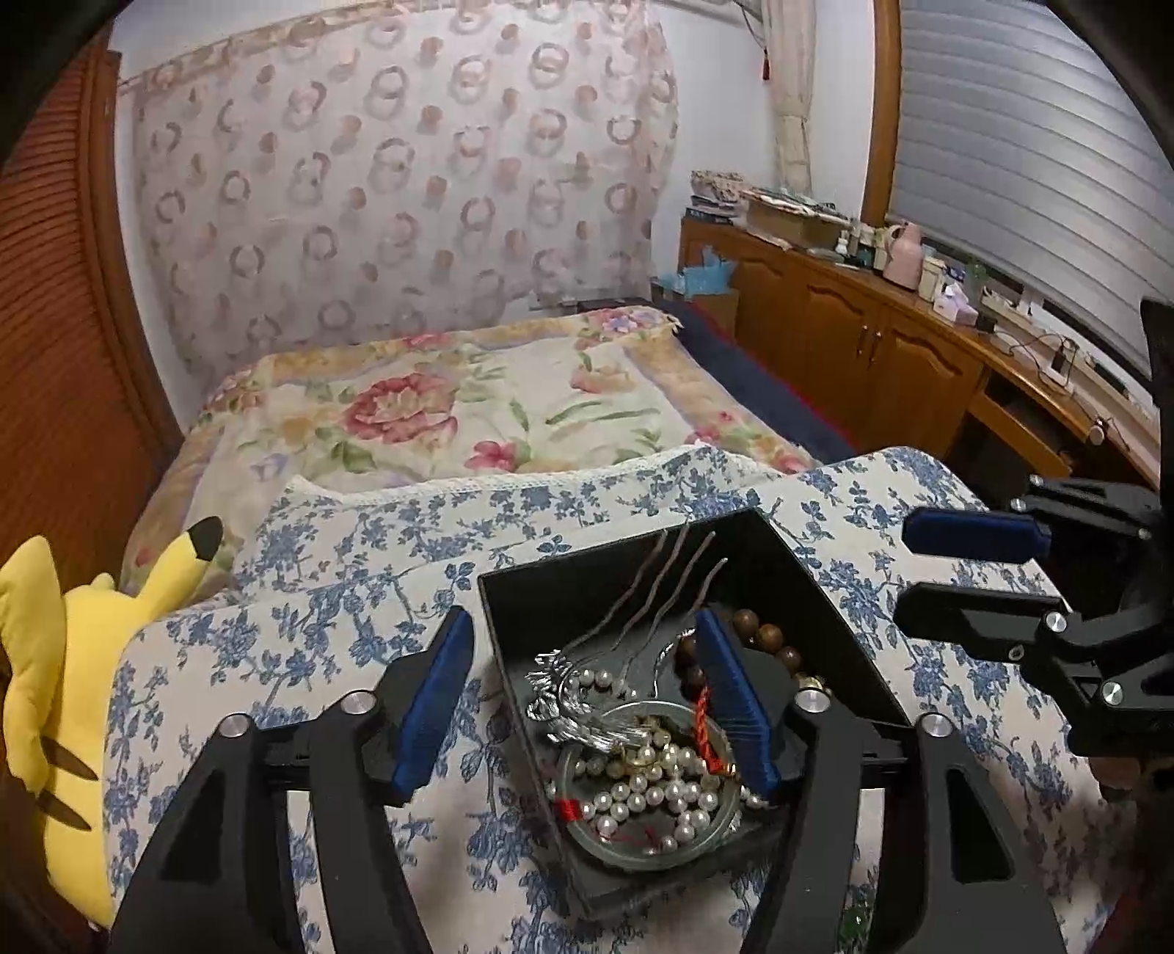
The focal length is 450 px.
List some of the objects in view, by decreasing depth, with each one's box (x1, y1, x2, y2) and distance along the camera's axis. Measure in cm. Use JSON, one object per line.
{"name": "wooden cabinet", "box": [858, 308, 983, 457], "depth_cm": 102.6}
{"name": "bed", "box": [122, 305, 851, 597], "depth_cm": 95.0}
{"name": "black box", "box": [479, 510, 908, 919], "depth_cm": 18.1}

